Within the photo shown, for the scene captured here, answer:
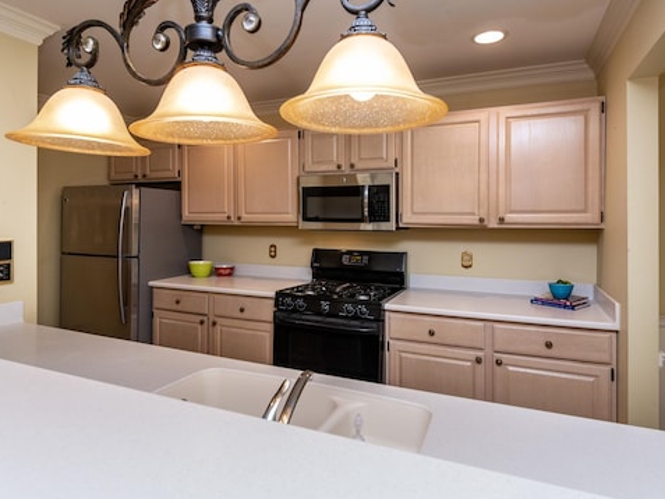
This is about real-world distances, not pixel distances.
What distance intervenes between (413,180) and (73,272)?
2.71 meters

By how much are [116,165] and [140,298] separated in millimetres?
1422

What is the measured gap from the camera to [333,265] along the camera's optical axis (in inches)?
125

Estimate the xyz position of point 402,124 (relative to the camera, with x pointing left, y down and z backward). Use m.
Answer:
(-0.18, -0.33, -1.06)

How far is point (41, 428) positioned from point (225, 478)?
39 centimetres

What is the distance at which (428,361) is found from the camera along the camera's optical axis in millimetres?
2326

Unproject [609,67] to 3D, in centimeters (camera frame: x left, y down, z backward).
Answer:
(-147, -96, -207)

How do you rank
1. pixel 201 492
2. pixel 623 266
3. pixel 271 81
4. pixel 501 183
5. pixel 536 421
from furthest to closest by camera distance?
pixel 271 81 → pixel 501 183 → pixel 623 266 → pixel 536 421 → pixel 201 492

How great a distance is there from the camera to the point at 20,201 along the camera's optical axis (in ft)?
6.85

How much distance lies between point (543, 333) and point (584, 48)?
158 centimetres

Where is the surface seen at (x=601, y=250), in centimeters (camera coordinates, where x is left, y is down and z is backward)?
(-159, 0, -236)

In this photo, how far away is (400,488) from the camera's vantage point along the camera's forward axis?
1.80 ft

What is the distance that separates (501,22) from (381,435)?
1.92m

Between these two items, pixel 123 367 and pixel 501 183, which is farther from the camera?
pixel 501 183

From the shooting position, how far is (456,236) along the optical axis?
2.84m

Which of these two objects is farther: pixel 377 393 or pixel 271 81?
pixel 271 81

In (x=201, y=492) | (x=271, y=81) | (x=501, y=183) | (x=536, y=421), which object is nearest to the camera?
(x=201, y=492)

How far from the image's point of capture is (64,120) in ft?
3.67

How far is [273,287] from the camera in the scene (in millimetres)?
3003

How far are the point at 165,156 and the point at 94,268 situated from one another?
1053 millimetres

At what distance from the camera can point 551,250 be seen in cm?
259

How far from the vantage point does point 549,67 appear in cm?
244

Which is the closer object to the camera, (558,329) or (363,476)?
(363,476)
